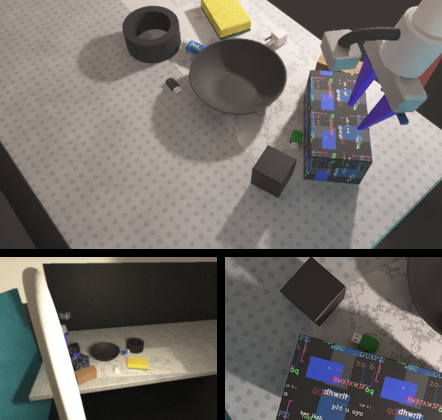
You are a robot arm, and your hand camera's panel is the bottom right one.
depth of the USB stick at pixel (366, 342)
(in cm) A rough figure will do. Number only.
23
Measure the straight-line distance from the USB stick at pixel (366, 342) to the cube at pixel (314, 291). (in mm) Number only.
90
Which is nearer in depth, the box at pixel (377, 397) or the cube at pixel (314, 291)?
box
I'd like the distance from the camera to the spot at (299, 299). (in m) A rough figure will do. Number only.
0.20
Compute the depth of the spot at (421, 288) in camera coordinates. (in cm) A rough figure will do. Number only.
24
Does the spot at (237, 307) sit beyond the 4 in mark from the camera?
Yes
